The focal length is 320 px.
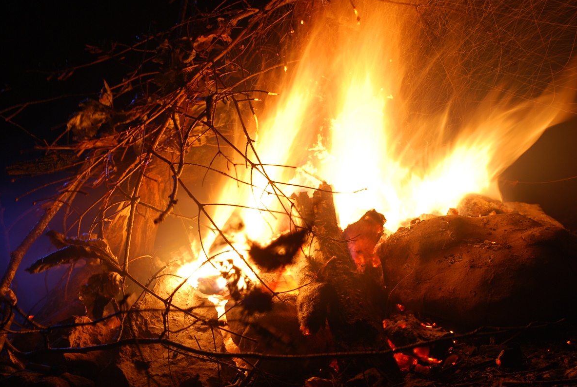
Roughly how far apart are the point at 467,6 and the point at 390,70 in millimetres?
1412

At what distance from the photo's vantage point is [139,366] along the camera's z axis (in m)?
2.67

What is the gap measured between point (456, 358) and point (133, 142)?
127 inches

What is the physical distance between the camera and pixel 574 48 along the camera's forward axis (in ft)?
17.7

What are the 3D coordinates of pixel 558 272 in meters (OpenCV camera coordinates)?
(2.21, 0.65, 2.77)

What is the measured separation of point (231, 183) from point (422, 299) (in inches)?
139

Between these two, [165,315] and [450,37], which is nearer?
[165,315]

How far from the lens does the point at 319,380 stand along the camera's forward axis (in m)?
2.41

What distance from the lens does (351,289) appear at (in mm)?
3027

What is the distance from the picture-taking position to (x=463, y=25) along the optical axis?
179 inches

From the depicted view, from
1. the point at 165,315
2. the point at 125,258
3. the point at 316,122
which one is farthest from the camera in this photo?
the point at 316,122

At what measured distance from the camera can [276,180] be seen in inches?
222

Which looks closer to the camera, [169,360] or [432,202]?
[169,360]

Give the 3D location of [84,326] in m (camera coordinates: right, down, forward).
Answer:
(-2.00, 1.30, 3.07)

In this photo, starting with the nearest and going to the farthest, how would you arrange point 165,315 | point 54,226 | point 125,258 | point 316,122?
point 165,315
point 125,258
point 54,226
point 316,122

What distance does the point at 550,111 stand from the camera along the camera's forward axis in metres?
6.47

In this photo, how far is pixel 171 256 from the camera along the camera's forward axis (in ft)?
17.3

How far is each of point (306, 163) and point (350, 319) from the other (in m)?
3.41

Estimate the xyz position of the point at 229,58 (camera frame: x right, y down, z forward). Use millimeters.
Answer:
(-766, -1753, 4081)

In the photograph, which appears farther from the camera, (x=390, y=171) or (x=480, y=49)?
(x=390, y=171)

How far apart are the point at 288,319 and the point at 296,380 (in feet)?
1.72

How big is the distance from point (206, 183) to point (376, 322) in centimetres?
399

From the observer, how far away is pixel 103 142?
2.55 m
